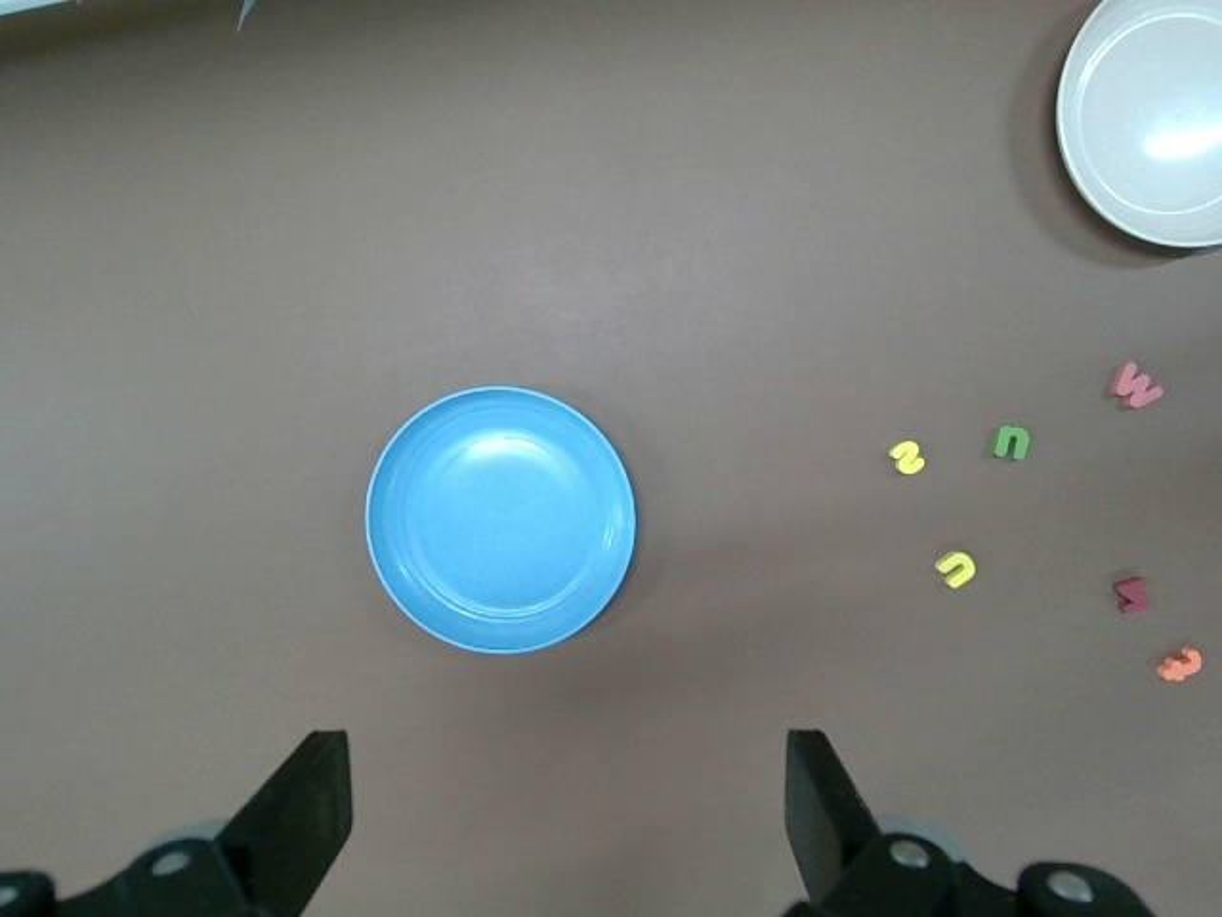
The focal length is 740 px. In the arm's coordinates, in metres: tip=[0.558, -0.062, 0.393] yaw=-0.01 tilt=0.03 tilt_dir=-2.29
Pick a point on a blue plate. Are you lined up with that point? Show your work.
Blue plate: pixel (499, 507)
Going straight down, the gripper lands at: (613, 493)
Gap right in the image: about -0.087 m
Gap up in the image: about -0.010 m
Image right, in the arm's axes = (cos(yaw), sin(yaw)) = (cos(-0.01), sin(-0.01)) = (1.000, -0.010)
Image up, in the arm's axes = (-sin(yaw), cos(yaw)) = (0.010, 1.000)
Move = gap right * image right + gap up * image up = -0.087 * (1.000, -0.010) + (-0.010) * (0.010, 1.000) = (-0.087, -0.009) m
Goal = tip + move = (0.558, -0.062) + (-0.087, -0.009) = (0.471, -0.071) m
Length of the move = sqrt((-0.087)^2 + (-0.009)^2) = 0.087 m
Lined up (within 0.02 m)? 0.087 >= 0.02, so no
